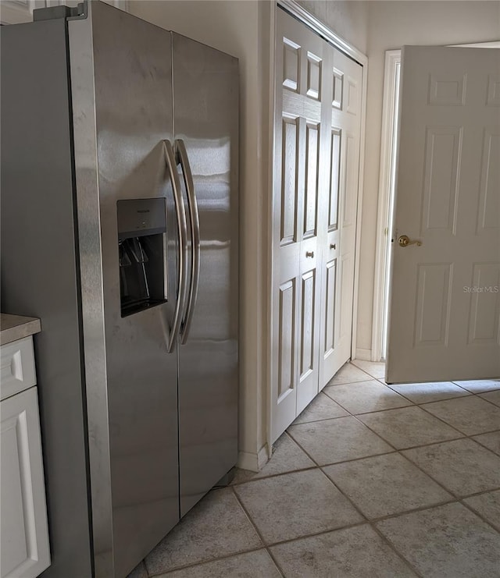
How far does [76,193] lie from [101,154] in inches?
5.1

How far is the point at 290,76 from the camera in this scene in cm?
261

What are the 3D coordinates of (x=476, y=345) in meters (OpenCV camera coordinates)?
(1.52, 0.38, 3.77)

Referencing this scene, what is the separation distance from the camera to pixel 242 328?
2541mm

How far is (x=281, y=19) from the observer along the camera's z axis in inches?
96.1

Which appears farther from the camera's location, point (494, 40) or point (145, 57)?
point (494, 40)

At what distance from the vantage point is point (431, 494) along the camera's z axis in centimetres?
248

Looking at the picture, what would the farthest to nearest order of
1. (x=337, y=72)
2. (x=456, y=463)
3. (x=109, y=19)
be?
(x=337, y=72), (x=456, y=463), (x=109, y=19)

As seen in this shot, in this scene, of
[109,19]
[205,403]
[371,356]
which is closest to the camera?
[109,19]

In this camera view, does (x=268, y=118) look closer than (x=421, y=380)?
Yes

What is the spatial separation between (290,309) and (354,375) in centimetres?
126

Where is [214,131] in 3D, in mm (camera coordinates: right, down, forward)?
(-132, -585, 2096)

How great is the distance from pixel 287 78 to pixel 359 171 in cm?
149

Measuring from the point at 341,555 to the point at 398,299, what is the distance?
6.40 ft

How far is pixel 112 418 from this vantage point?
5.53ft

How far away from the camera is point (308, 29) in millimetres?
2822

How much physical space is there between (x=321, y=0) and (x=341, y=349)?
219cm

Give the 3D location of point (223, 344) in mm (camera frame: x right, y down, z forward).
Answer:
(-110, 226, 2305)

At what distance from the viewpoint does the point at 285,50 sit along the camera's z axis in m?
2.53

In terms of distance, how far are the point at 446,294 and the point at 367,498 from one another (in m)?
1.71

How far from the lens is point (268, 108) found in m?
2.39

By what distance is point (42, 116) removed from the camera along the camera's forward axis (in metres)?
1.57

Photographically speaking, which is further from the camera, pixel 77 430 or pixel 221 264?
pixel 221 264
